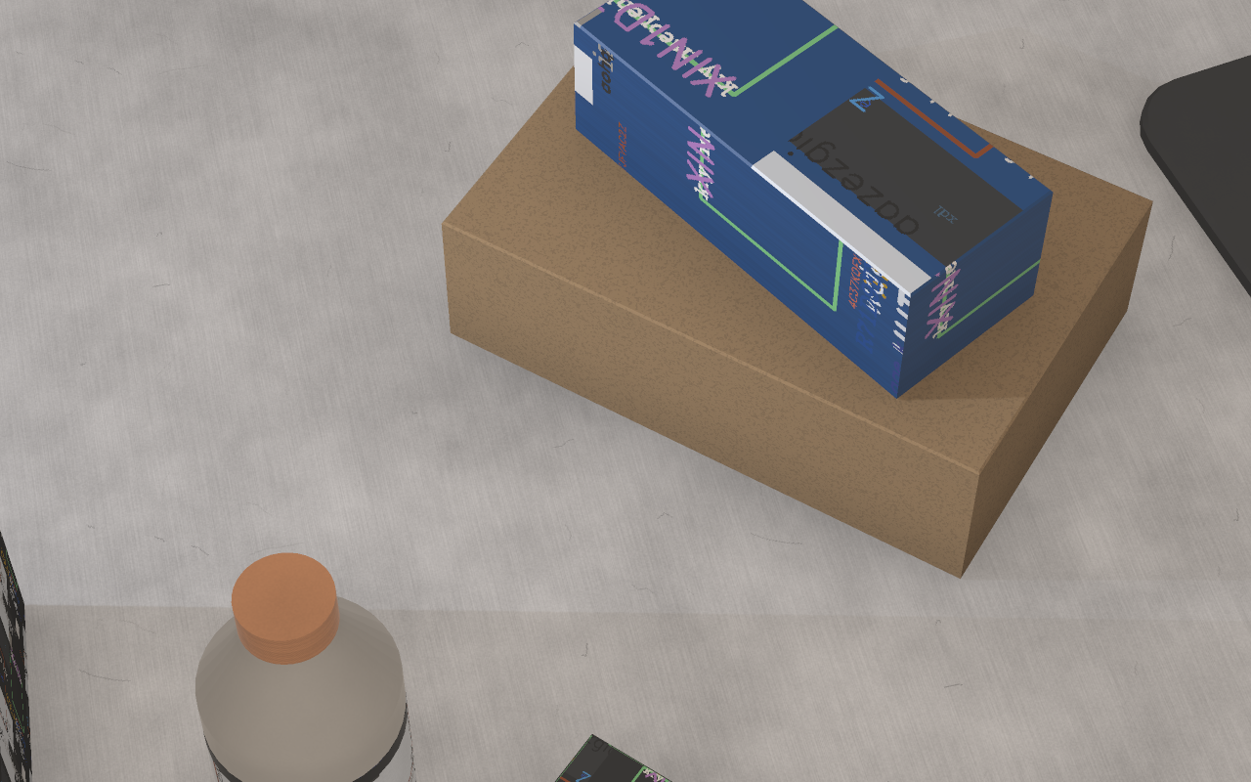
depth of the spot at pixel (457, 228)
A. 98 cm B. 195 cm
A. 98 cm
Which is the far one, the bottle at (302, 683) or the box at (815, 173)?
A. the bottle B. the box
B. the box
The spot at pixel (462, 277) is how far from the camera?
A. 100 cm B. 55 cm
A. 100 cm
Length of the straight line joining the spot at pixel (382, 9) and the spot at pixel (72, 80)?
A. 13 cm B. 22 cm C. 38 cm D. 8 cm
A. 13 cm
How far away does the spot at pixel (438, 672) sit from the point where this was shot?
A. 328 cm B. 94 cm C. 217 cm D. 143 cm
B. 94 cm
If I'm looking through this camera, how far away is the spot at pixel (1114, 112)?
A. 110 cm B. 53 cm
A. 110 cm
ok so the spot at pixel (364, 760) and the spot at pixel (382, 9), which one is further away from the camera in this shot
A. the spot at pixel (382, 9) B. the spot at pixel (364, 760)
A. the spot at pixel (382, 9)
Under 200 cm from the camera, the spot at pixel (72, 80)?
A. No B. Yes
B. Yes
